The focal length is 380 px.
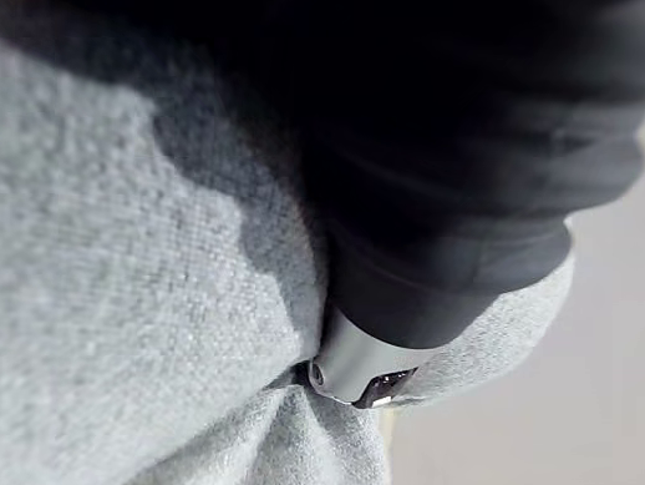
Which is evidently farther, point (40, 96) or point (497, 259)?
point (497, 259)

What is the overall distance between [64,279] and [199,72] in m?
0.040

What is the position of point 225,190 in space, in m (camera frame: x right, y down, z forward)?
(-0.018, -0.009, 0.069)

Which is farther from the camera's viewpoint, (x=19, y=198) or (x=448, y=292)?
(x=448, y=292)

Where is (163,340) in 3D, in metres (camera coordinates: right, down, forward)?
(-0.028, 0.017, 0.064)

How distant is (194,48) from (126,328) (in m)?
0.049

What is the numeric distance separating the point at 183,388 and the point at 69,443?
19 millimetres

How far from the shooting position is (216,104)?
0.067m

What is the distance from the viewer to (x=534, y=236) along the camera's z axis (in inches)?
2.91

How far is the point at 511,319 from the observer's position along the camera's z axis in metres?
0.082

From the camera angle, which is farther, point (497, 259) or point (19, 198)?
point (497, 259)

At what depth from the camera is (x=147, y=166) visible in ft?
0.197

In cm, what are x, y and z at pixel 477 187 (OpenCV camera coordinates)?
(2.5, -0.9, 6.3)

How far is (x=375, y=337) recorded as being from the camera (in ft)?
0.265

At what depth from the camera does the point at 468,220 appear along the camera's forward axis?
0.069m

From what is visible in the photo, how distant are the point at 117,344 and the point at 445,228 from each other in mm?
60

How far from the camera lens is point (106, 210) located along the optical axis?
56 mm

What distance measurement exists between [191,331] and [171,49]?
0.158ft

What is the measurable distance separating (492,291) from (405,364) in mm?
25

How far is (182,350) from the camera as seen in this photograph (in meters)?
0.067

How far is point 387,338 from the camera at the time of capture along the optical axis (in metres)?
0.081
